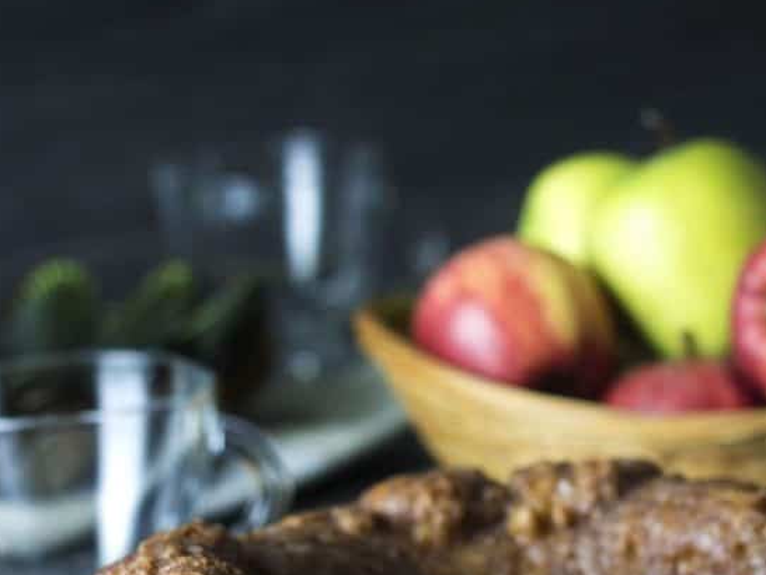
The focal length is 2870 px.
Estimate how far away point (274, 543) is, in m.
0.762
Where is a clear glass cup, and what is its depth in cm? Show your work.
Location: (298, 236)
Opposite edges: (160, 163), (385, 289)
Span in pixels = √((385 − 160)² + (289 − 163)²) = 258 px
Actual span ≈ 11.4 cm
Distance from the camera = focal length × actual span / span in pixels = 2870 × 11.4 / 258 = 126.8 cm
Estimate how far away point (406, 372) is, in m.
1.017
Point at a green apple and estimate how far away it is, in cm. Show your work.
Location: (686, 240)
Opposite edges: (647, 338), (726, 142)
Span in pixels = √((726 − 647)² + (338 − 142)²) = 211 px
Actual span ≈ 7.7 cm
Distance from the camera = focal length × actual span / span in pixels = 2870 × 7.7 / 211 = 104.7 cm
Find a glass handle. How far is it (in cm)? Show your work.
Location: (261, 470)
Opposite edges: (229, 414), (272, 519)
Span in pixels = √((272 − 229)² + (519 − 414)²) = 113 px
Actual span ≈ 4.1 cm
Distance from the camera = focal length × actual span / span in pixels = 2870 × 4.1 / 113 = 104.1 cm
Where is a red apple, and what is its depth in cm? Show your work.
Location: (518, 317)
Opposite edges: (424, 289), (615, 347)
Span in pixels = √((615 − 424)² + (347 − 289)²) = 200 px
Actual span ≈ 7.1 cm
Distance from the camera = focal length × actual span / span in pixels = 2870 × 7.1 / 200 = 101.9 cm
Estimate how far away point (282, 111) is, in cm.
166.7
